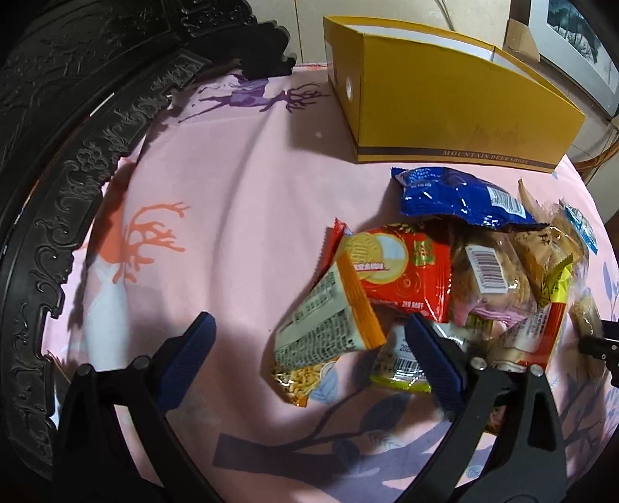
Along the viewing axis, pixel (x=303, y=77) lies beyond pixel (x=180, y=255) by 174 millimeters.
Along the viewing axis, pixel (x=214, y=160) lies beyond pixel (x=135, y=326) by 95 millimeters.
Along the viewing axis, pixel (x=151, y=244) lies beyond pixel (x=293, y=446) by 57 millimeters.
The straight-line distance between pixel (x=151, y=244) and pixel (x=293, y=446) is 180 millimeters.
